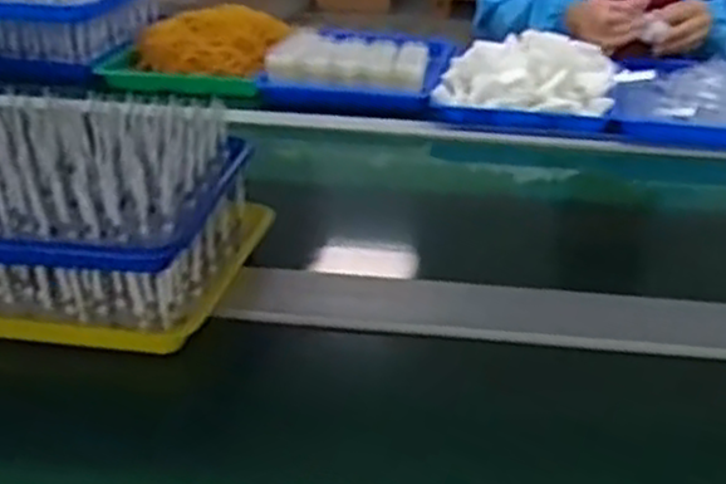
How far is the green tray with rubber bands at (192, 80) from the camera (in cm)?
132.0
